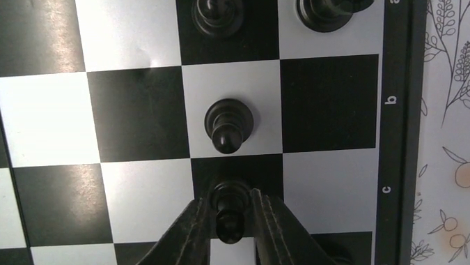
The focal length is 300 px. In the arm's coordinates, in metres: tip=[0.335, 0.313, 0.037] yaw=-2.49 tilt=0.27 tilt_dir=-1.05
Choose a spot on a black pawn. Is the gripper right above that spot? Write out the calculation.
Black pawn: at (228, 215)
Going straight down, the gripper lands at: (237, 214)
Gap right in the image ~ -0.003 m
Gap up in the image ~ 0.003 m
Image right, in the arm's axes = (cos(yaw), sin(yaw)) = (cos(-2.49), sin(-2.49)) = (-0.795, -0.606)
Image up, in the arm's axes = (-sin(yaw), cos(yaw)) = (0.606, -0.795)
Move = gap right * image right + gap up * image up = -0.003 * (-0.795, -0.606) + 0.003 * (0.606, -0.795) = (0.004, -0.001) m
New position = tip + move = (0.335, 0.313) + (0.004, -0.001) = (0.339, 0.312) m
Distance to move = sqrt(0.004**2 + (-0.001)**2) = 0.004 m
Lined up (within 0.02 m)? 0.004 < 0.02, so yes
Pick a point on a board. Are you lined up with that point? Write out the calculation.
Board: at (400, 49)
Going straight down, the gripper lands at: (237, 214)
Gap right in the image ~ 0.052 m
Gap up in the image ~ 0.051 m
Image right, in the arm's axes = (cos(yaw), sin(yaw)) = (cos(-2.49), sin(-2.49)) = (-0.795, -0.606)
Image up, in the arm's axes = (-sin(yaw), cos(yaw)) = (0.606, -0.795)
Move = gap right * image right + gap up * image up = 0.052 * (-0.795, -0.606) + 0.051 * (0.606, -0.795) = (-0.010, -0.072) m
New position = tip + move = (0.335, 0.313) + (-0.010, -0.072) = (0.325, 0.241) m
Distance to move = sqrt((-0.010)**2 + (-0.072)**2) = 0.073 m
Lined up (within 0.02 m)? 0.073 >= 0.02, so no
